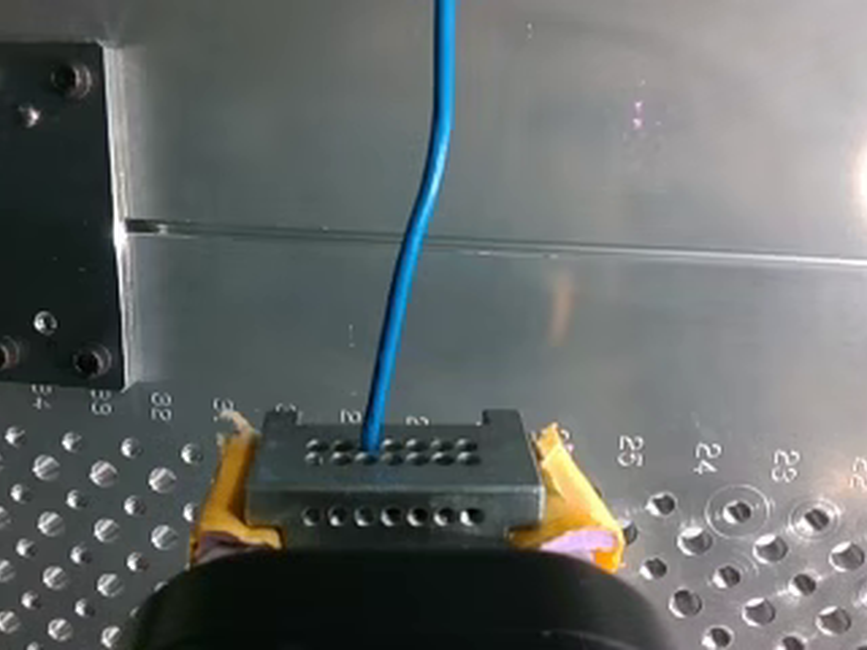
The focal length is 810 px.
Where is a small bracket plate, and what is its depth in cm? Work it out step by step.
Pixel: (28, 88)
Edges: (26, 43), (55, 383)
Span in the image = √((55 - 26)² + (383 - 43)²) = 341 px
True span ≈ 9.8 cm
Depth = focal length × true span / span in the image = 810 × 9.8 / 341 = 23.3 cm
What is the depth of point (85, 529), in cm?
26.9
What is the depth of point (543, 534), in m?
0.109
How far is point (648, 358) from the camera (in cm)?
22.0
